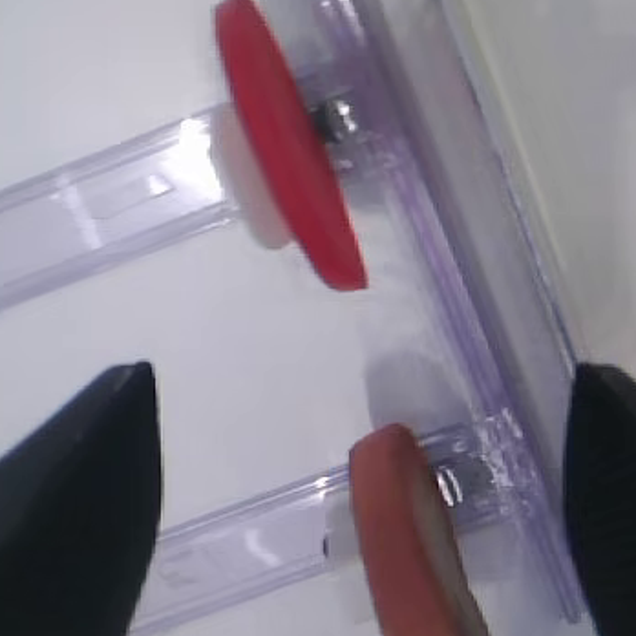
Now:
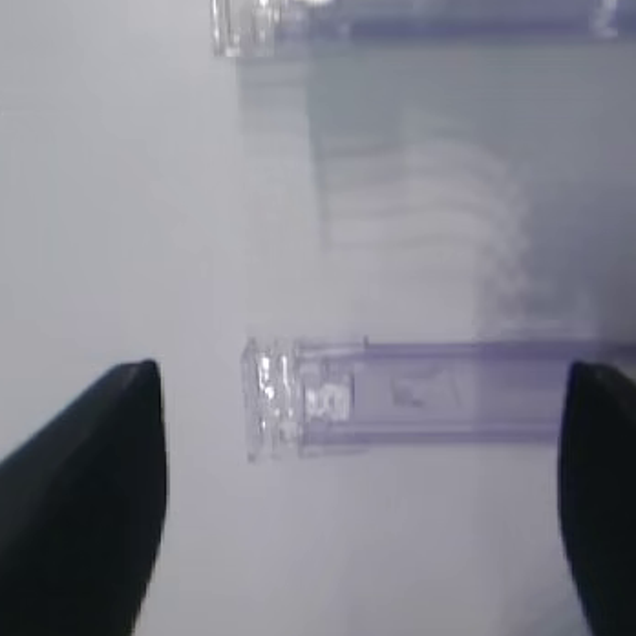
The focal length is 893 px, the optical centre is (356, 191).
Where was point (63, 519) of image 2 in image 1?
on the gripper
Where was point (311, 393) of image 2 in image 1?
hidden
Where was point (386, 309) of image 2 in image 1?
hidden
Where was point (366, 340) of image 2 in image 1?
hidden
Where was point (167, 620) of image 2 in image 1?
out of view
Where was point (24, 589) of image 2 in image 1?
on the gripper
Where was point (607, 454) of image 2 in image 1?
on the gripper
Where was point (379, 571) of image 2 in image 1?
out of view
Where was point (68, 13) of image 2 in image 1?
out of view
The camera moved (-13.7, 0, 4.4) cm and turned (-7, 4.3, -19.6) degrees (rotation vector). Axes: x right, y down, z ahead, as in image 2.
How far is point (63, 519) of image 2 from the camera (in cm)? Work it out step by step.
Same point in image 1: it moves with the camera, so can't triangulate
Depth by eye ≈ 8.4 cm
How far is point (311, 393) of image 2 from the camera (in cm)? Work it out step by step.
Same point in image 1: hidden, so can't triangulate
Depth by eye ≈ 27.1 cm
